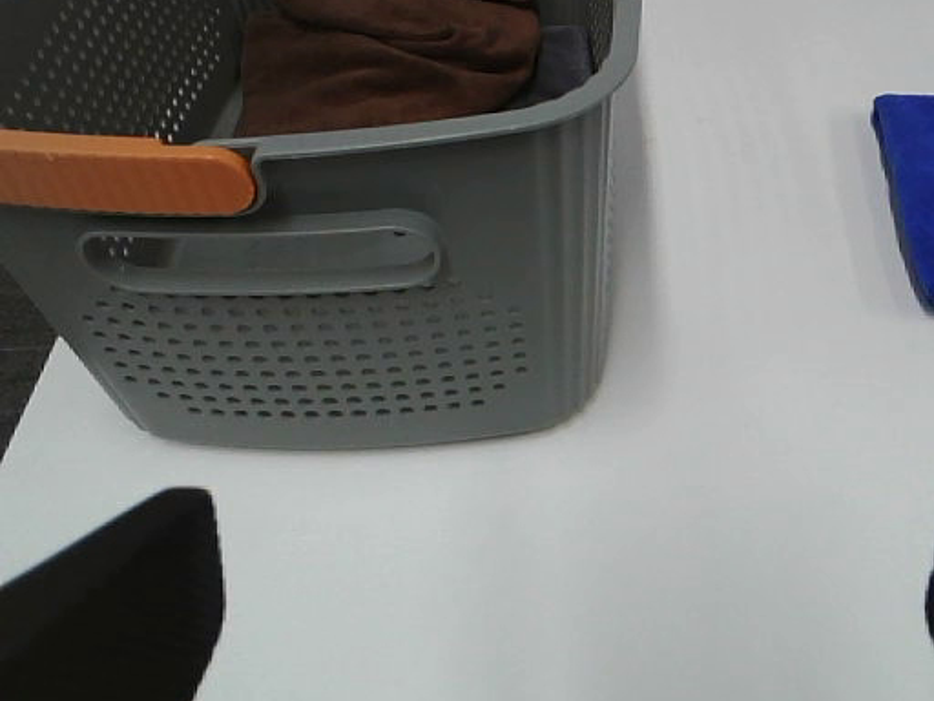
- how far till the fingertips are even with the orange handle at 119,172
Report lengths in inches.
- 6.5in
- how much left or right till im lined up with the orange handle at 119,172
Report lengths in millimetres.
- 133mm left
